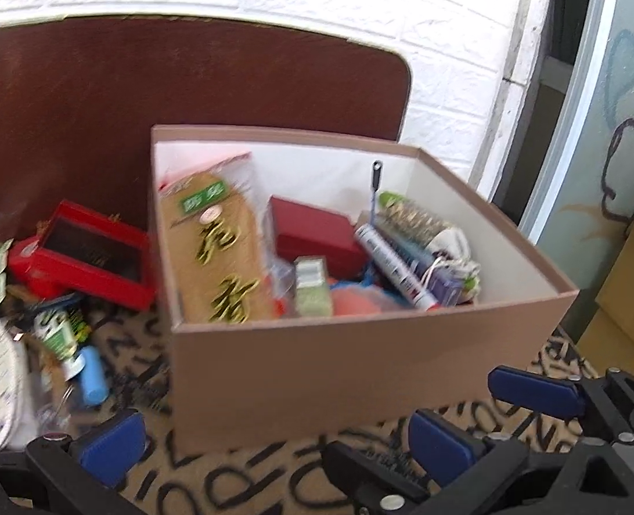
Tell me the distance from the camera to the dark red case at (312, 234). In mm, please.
365
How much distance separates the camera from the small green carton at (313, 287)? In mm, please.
293
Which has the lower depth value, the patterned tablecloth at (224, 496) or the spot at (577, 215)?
patterned tablecloth at (224, 496)
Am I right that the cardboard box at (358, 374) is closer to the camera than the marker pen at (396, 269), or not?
Yes.
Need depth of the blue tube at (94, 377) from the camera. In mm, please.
263
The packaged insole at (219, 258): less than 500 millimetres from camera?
Yes.
